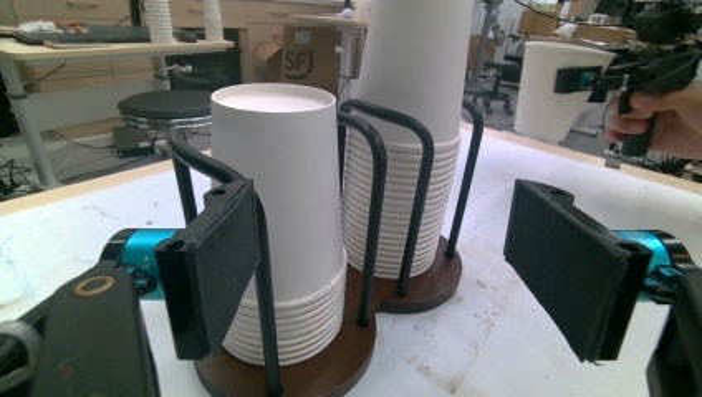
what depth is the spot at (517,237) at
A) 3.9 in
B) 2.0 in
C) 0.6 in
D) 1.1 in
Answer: A
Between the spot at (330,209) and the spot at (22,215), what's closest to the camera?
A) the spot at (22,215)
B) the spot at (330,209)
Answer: B
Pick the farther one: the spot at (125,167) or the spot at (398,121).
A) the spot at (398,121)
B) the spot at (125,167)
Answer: B
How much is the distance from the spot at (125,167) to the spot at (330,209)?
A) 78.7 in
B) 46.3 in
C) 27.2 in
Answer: A
